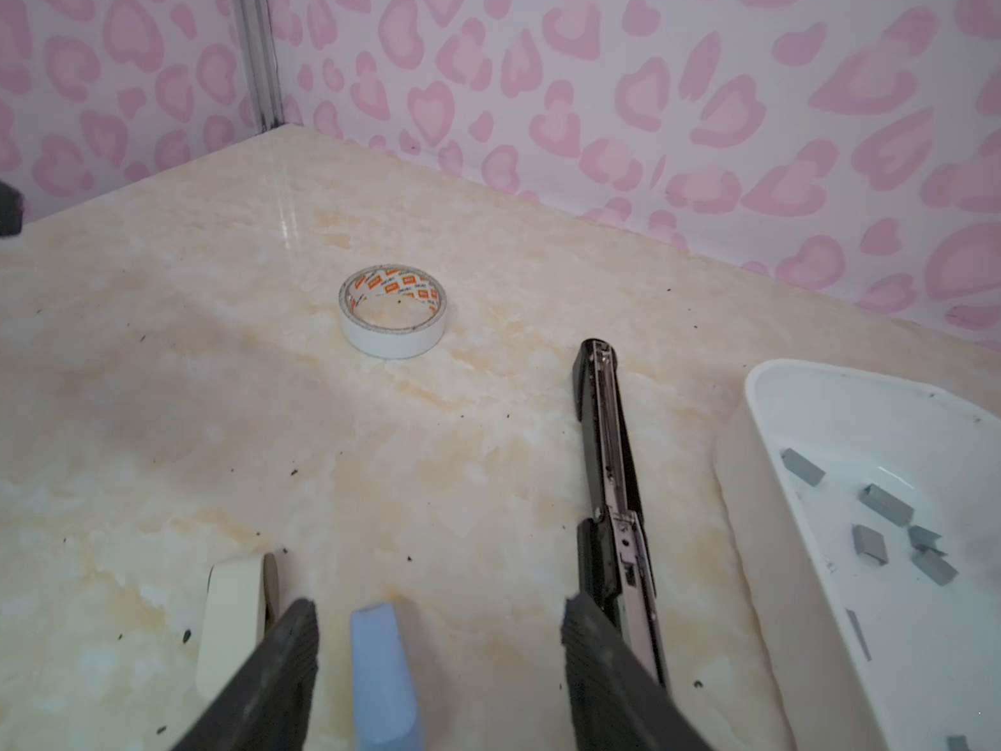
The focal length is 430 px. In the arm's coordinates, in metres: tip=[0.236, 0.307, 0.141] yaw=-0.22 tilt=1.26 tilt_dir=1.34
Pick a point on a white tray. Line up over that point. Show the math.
White tray: at (920, 622)
Spot straight below the gripper: (421, 712)
Offset right in the picture ≈ 0.275 m
Offset up in the picture ≈ 0.043 m
Picture right, in the arm's axes = (cos(yaw), sin(yaw)) = (cos(-0.22), sin(-0.22)) = (0.976, -0.218)
Picture up, in the arm's axes = (-sin(yaw), cos(yaw)) = (0.218, 0.976)
Move = offset right × picture right + offset up × picture up = 0.275 × (0.976, -0.218) + 0.043 × (0.218, 0.976) = (0.278, -0.018) m
Goal = tip + move = (0.236, 0.307) + (0.278, -0.018) = (0.514, 0.289) m
Length of the move = √(0.278² + (-0.018)²) = 0.279 m
Lined up before the move (within 0.02 m)? 0.279 ≥ 0.02, so no
